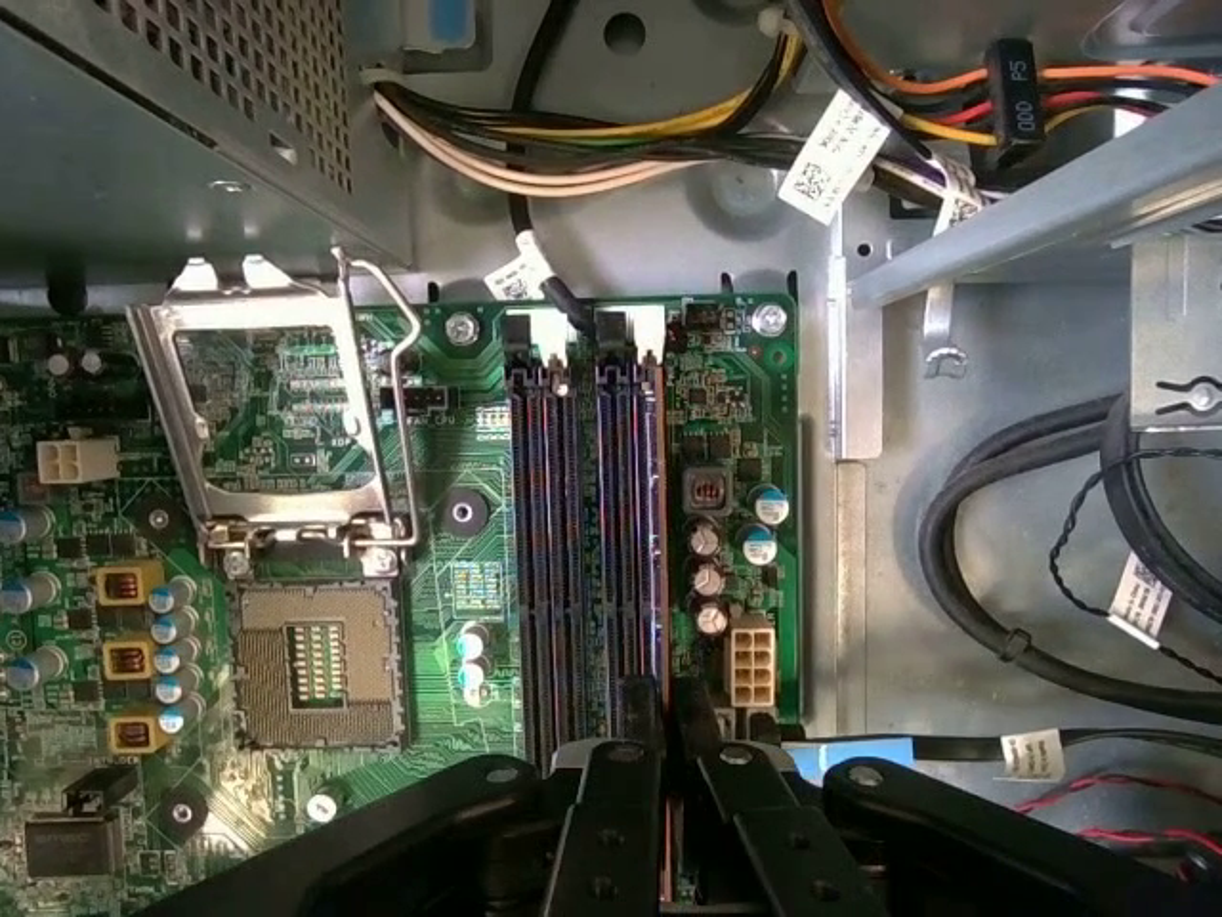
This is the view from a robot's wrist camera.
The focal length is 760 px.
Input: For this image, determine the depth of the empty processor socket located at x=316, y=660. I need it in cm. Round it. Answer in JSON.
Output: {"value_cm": 19}
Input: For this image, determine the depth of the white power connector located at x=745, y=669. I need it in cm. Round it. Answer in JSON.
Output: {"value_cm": 18}
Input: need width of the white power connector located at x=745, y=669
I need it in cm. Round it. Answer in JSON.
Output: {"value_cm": 1}
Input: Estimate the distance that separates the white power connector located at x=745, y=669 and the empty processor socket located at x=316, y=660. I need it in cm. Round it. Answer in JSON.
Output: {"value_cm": 10}
